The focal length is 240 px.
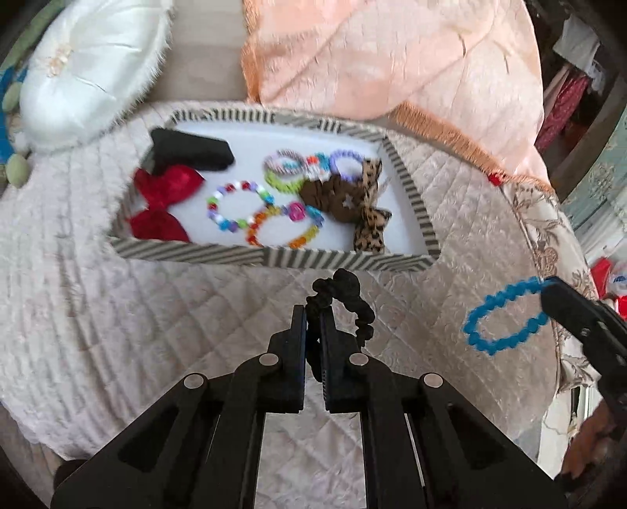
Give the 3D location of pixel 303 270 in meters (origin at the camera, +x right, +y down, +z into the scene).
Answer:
(-0.006, 0.013, 0.226)

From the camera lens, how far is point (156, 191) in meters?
0.20

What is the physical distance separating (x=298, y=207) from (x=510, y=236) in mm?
443

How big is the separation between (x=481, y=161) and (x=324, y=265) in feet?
1.85

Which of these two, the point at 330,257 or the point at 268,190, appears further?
the point at 268,190

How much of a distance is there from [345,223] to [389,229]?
58mm

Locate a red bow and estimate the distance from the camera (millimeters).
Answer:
(165, 204), 206 millimeters

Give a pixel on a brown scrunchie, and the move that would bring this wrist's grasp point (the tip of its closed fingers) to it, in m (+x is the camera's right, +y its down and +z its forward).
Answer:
(333, 196), offset (0.025, -0.100, 0.123)

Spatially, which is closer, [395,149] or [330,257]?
[330,257]

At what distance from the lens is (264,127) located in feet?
1.03

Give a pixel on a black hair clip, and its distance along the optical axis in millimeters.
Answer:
(192,155), 229 millimeters

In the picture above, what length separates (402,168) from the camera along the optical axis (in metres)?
0.31

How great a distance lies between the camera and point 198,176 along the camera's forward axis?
0.760 ft

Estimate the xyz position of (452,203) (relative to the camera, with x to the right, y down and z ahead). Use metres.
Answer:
(0.245, -0.092, 0.357)

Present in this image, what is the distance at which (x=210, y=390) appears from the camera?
6.6 centimetres

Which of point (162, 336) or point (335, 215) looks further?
point (335, 215)

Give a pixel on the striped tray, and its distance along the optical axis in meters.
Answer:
(274, 260), 0.207 meters

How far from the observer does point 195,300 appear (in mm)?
187

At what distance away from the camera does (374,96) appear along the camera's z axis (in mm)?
364

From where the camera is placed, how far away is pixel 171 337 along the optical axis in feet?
0.54

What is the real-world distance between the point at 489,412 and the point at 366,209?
28.3 centimetres

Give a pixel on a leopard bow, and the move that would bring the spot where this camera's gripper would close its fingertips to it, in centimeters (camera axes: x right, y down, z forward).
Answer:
[370, 219], offset (6.0, -7.1, 10.2)

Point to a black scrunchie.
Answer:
(353, 302)
